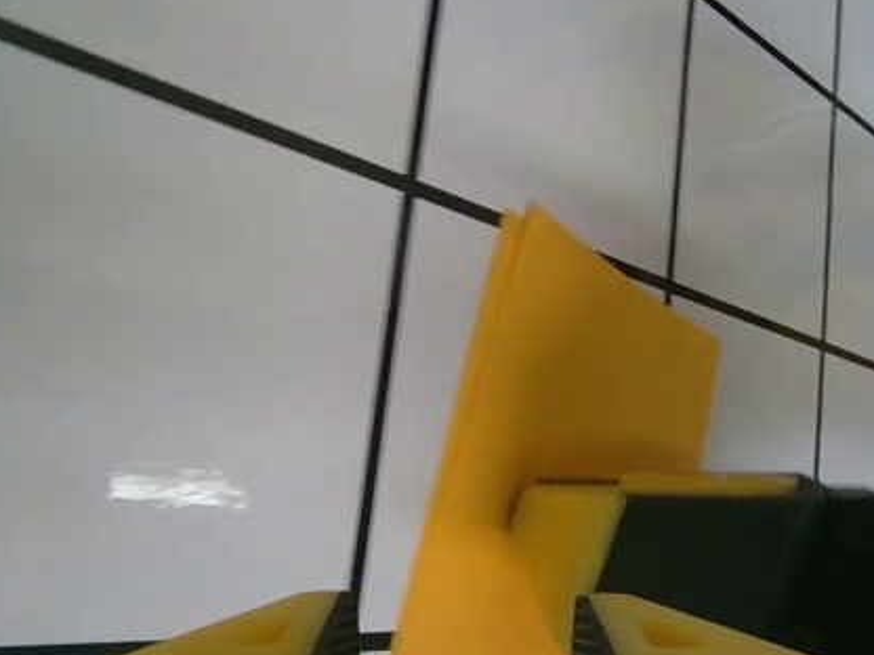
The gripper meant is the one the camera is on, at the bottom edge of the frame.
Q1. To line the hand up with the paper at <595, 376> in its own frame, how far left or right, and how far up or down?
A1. Right by 0.036 metres, down by 0.041 metres.

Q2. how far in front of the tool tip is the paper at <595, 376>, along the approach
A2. 0.129 metres.

